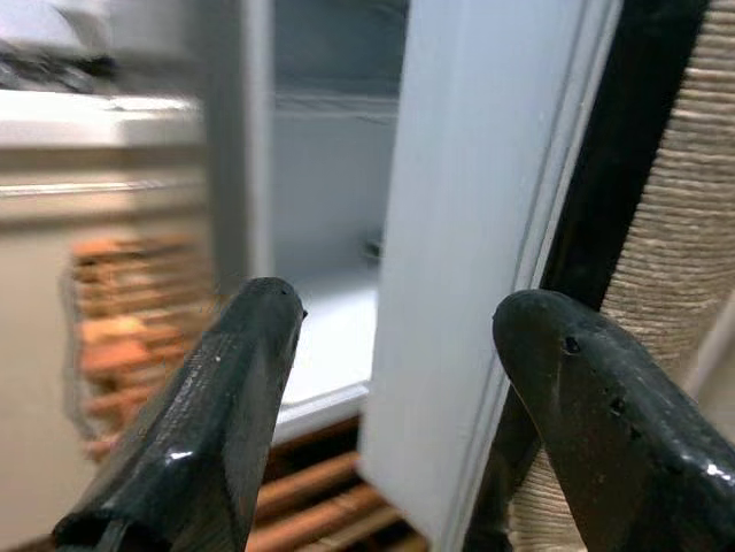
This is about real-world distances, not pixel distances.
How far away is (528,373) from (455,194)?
0.100m

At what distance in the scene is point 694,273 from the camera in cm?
12.4

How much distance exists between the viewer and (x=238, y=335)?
0.235ft

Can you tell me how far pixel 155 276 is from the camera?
515 mm

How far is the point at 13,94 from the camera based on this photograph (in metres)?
0.589

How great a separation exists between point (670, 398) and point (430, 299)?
141 mm

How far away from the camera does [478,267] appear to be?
0.172 metres

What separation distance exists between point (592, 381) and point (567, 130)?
85mm

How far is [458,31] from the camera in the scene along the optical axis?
0.167 metres

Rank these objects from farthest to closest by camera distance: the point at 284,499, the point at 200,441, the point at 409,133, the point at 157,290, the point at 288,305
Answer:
1. the point at 157,290
2. the point at 284,499
3. the point at 409,133
4. the point at 288,305
5. the point at 200,441

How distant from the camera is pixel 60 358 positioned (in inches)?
26.32

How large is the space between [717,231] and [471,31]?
10.2 centimetres

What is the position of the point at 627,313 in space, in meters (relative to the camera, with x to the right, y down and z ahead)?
(0.073, 0.012, 0.129)

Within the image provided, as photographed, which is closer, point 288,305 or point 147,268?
point 288,305

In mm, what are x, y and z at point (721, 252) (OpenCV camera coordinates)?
(95, -5, 122)

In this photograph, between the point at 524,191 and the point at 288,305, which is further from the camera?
the point at 524,191

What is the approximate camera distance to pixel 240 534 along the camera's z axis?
67 millimetres

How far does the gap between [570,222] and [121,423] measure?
372 mm

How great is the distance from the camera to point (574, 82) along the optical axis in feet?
0.410

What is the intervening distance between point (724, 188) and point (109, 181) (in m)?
0.674

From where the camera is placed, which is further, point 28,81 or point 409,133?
point 28,81

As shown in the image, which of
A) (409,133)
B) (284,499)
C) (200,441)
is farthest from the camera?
(284,499)

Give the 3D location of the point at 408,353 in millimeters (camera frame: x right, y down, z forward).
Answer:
(20, 40, 222)
